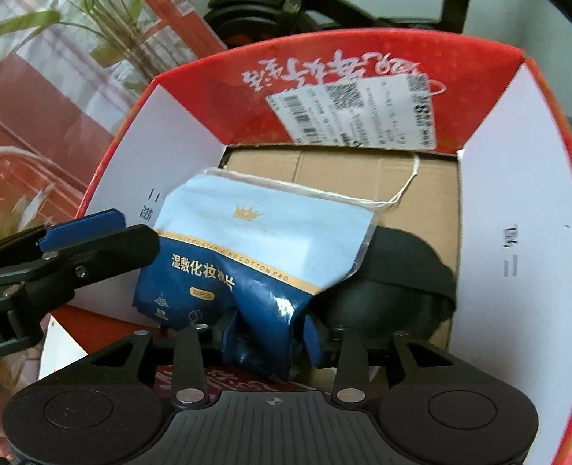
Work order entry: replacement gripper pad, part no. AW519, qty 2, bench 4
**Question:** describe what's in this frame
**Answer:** A black gripper reaches into an open red and white box holding a blue plastic packet with a gold crown on it and a black item beside it.

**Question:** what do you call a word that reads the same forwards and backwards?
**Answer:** It's called a palindrome.

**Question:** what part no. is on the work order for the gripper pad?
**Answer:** AW519

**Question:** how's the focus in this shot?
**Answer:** Slightly soft, but readable overall

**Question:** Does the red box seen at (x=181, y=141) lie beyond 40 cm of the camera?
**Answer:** no

